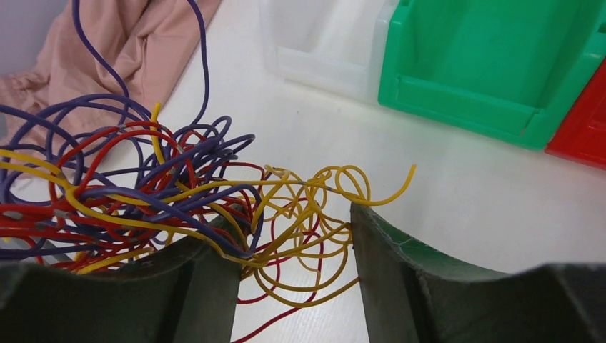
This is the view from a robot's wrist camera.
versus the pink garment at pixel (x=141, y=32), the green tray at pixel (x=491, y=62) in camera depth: closer
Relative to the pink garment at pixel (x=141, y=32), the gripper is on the right.
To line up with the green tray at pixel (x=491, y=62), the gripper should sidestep right.
